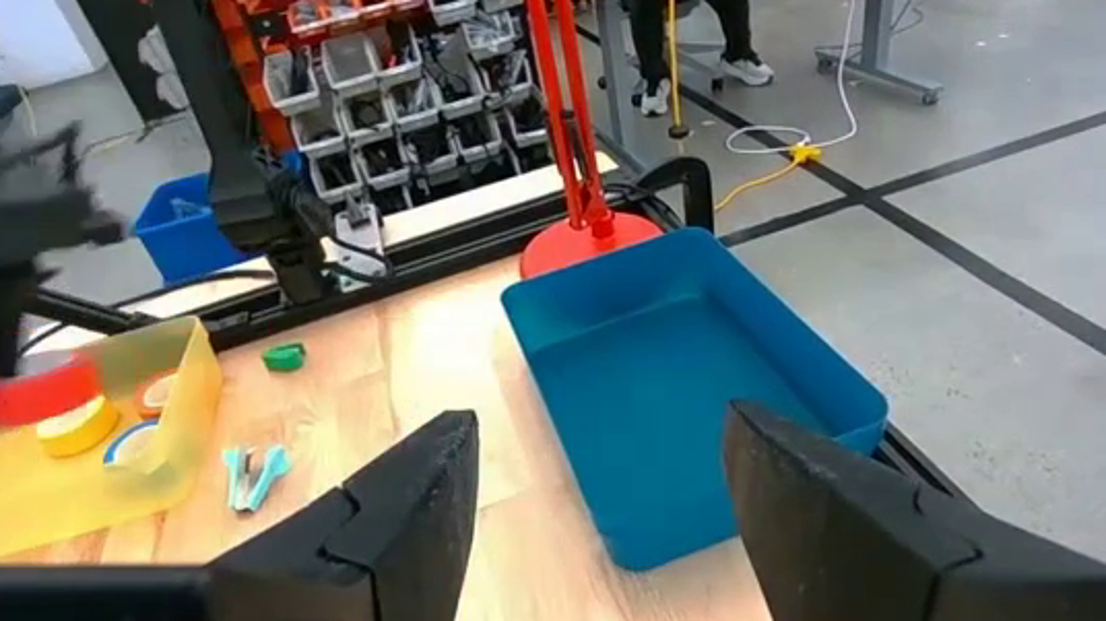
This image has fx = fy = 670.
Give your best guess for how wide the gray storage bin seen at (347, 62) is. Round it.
Somewhere near 17 cm.
